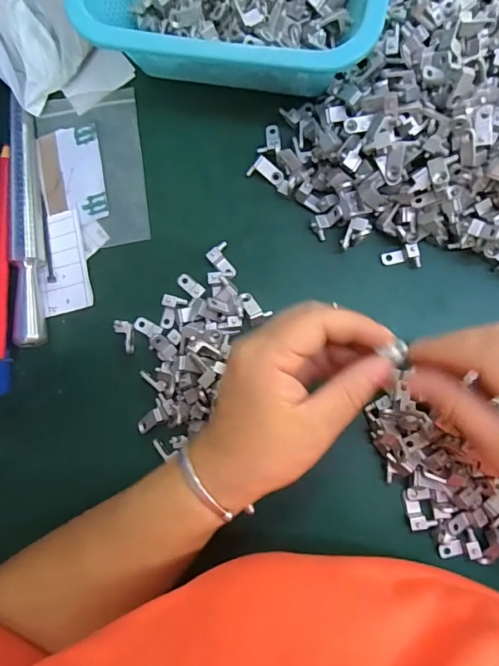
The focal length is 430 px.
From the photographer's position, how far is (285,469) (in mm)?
214

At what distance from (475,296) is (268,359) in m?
0.176

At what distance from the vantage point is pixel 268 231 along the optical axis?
0.316m

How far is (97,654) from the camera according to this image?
169 mm

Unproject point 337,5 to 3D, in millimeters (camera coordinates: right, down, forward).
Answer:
(57, -212, 281)

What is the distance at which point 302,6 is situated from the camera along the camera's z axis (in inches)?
10.73

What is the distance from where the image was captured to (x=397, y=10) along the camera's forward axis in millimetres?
305

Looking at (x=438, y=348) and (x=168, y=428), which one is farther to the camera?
(x=168, y=428)

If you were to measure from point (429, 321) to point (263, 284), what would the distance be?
0.384 ft

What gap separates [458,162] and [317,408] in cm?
18.1

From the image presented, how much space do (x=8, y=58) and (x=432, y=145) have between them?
296mm

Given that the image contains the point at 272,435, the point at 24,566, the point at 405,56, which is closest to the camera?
the point at 272,435

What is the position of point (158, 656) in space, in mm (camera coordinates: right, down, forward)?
(-34, 121, 163)

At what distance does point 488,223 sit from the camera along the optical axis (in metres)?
0.273

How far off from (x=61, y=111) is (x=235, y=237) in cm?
17.0

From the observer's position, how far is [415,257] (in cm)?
29.5

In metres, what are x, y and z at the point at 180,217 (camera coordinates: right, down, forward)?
(-0.051, -0.085, 0.319)

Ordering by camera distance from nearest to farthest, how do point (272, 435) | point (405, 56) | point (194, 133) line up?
point (272, 435), point (405, 56), point (194, 133)

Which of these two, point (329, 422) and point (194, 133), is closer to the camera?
point (329, 422)

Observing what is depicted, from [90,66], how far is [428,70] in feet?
0.817

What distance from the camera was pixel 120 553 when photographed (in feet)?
0.761

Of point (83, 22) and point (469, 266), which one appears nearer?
point (83, 22)

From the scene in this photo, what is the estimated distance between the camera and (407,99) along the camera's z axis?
0.918 ft
